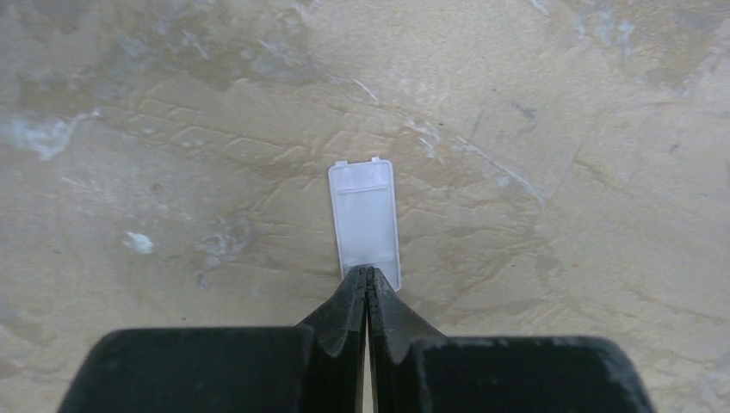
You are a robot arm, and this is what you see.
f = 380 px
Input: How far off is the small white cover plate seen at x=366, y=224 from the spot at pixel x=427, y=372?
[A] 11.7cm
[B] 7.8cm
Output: A
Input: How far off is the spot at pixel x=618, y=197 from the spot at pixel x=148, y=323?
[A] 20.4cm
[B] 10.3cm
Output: A
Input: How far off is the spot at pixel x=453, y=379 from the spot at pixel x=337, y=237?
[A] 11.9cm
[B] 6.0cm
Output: A
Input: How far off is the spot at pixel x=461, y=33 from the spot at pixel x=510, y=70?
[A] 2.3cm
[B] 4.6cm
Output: A
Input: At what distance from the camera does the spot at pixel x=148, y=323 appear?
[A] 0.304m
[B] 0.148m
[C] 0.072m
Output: B
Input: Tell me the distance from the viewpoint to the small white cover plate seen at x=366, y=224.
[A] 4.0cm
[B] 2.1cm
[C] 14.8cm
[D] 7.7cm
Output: C
